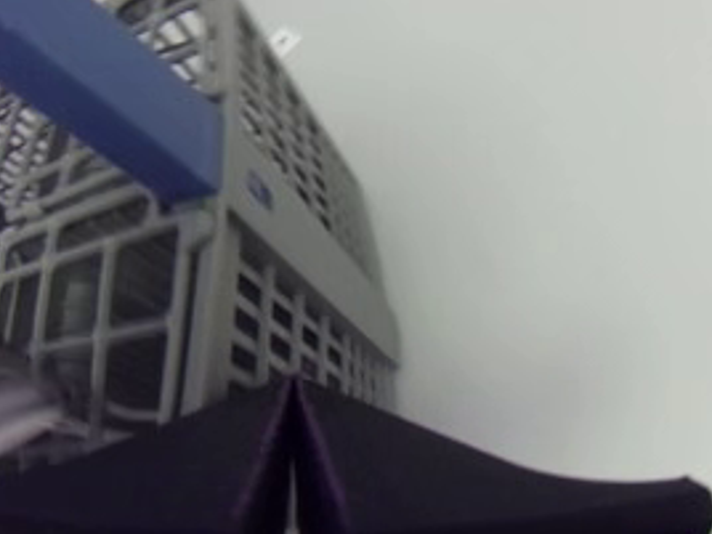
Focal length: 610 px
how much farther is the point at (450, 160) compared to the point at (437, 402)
Roughly 3.6 cm

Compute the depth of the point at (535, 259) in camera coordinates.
Roughly 20.0 cm

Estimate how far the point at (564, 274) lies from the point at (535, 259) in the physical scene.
Roughly 1.2 cm

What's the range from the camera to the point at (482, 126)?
Roughly 23.0 cm

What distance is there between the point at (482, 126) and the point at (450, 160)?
Roughly 2.0 cm

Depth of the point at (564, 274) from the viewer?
Roughly 19.4 cm

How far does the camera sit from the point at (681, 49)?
Roughly 20.9 cm

